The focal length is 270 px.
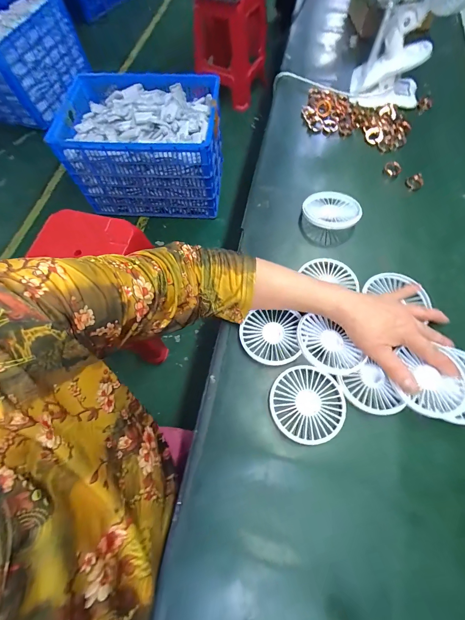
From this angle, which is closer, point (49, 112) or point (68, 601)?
point (68, 601)

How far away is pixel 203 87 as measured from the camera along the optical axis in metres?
1.134

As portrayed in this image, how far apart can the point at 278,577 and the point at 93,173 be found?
1.313m

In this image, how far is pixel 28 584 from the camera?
0.512 ft

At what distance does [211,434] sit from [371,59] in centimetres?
73.8

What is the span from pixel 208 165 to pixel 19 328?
1.077 metres

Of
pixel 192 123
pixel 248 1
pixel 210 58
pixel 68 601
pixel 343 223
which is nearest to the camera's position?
pixel 68 601

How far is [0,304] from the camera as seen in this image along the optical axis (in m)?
0.168

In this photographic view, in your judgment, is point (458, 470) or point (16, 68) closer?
point (458, 470)

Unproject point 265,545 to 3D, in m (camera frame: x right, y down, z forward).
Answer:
(0.035, 0.251, 0.283)

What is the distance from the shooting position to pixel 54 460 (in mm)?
188

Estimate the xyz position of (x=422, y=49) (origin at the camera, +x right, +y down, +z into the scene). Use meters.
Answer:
(0.356, -0.488, 0.498)

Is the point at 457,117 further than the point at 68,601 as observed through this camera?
Yes

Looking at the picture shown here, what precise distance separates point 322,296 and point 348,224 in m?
0.168

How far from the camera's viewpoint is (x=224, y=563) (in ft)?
0.905

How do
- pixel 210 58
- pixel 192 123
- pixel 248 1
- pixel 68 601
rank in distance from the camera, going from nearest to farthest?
pixel 68 601, pixel 192 123, pixel 248 1, pixel 210 58

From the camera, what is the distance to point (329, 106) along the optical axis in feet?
1.759

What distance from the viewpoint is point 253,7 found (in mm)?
1405

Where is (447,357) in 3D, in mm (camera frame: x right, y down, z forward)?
(252, 55, 312)

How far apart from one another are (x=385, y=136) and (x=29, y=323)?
2.058 feet

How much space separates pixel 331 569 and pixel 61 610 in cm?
24.6

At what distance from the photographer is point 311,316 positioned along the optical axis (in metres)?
0.352

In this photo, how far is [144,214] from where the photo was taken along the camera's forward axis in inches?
51.47
